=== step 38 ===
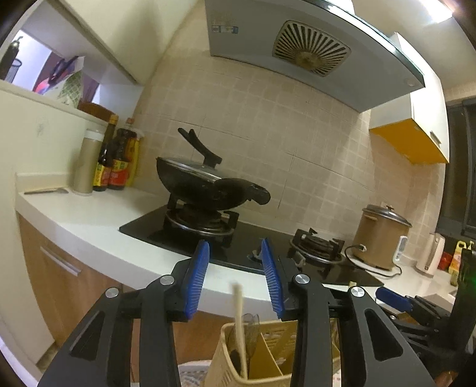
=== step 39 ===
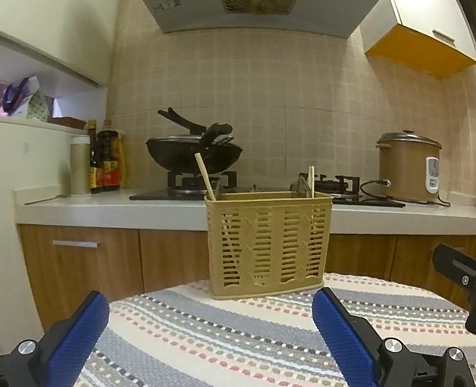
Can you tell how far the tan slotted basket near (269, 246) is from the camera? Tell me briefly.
Approximately 35.5 cm.
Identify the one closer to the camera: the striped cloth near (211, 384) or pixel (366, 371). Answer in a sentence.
It's pixel (366, 371).
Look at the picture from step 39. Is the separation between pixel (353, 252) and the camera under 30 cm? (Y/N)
N
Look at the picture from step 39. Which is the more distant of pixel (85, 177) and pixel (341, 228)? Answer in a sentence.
Pixel (85, 177) sits farther back.
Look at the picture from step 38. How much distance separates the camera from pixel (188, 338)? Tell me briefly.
27.9 cm, roughly.
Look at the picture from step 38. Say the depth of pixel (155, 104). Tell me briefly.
Approximately 78.8 cm.
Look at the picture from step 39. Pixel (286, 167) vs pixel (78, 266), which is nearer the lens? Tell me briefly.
Pixel (78, 266).
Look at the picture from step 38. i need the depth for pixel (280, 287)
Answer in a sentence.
The depth is 7.4 cm.
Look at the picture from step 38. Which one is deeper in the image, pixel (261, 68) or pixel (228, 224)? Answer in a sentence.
I'd go with pixel (261, 68).
